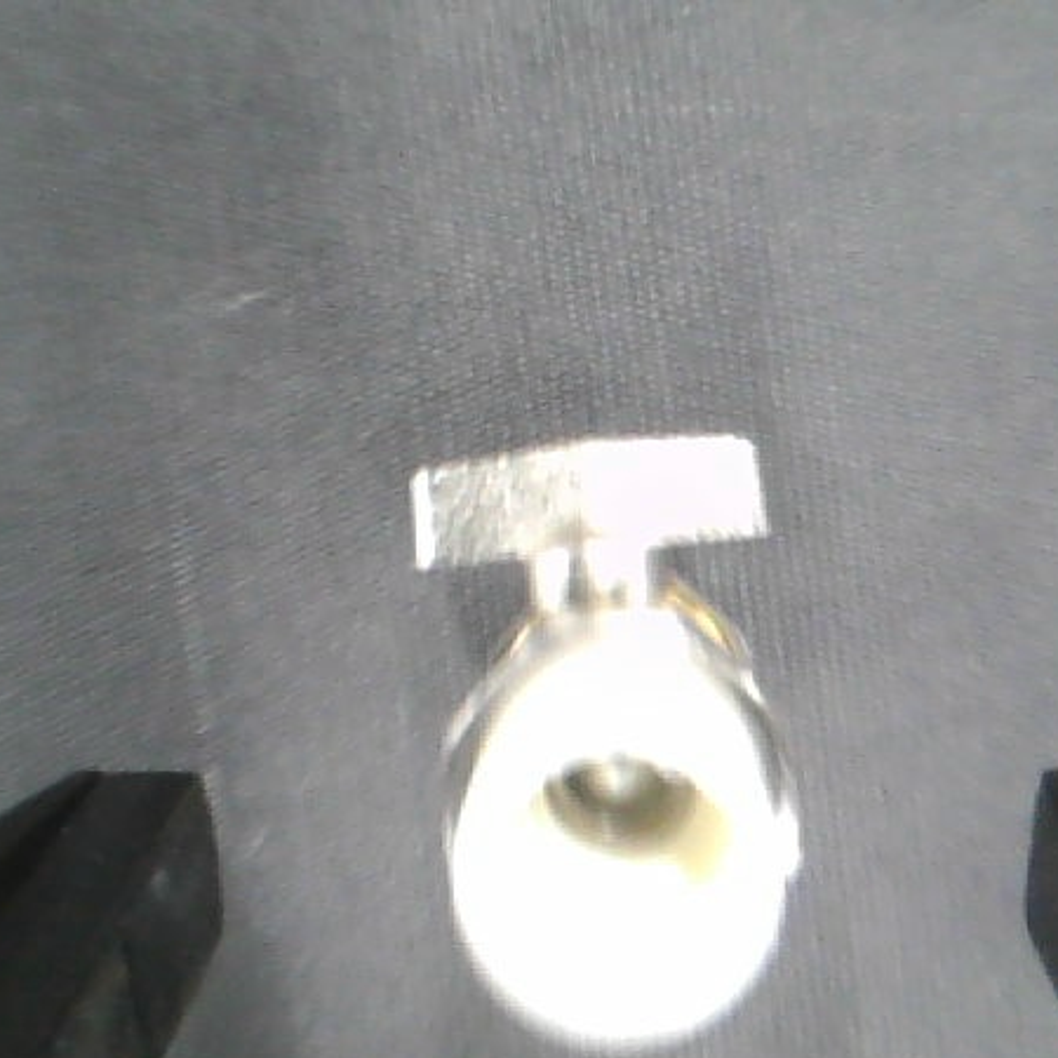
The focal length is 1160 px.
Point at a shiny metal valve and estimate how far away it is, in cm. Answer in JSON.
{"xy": [621, 821], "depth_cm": 16.3}
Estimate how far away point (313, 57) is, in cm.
20.2
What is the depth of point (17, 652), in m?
0.209
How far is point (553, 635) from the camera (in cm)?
14.4
